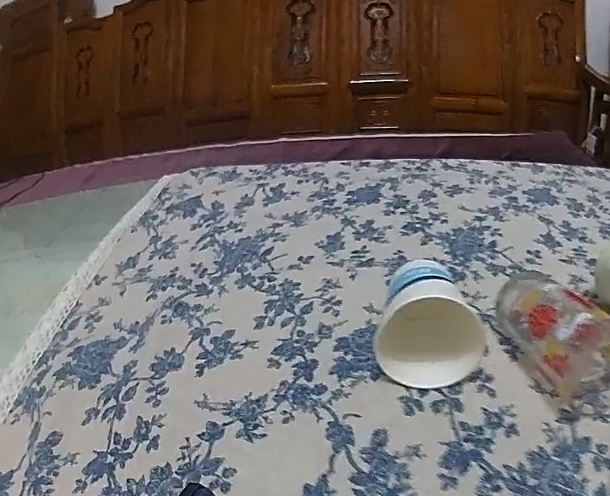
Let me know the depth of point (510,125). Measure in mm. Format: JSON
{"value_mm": 1293}

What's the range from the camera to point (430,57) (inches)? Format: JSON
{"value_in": 50.8}

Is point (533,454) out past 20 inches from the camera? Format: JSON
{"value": false}

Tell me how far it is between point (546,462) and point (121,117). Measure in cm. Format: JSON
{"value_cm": 151.6}

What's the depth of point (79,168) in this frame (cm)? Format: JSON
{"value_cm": 142.0}

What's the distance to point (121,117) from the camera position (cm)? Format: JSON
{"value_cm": 145.6}

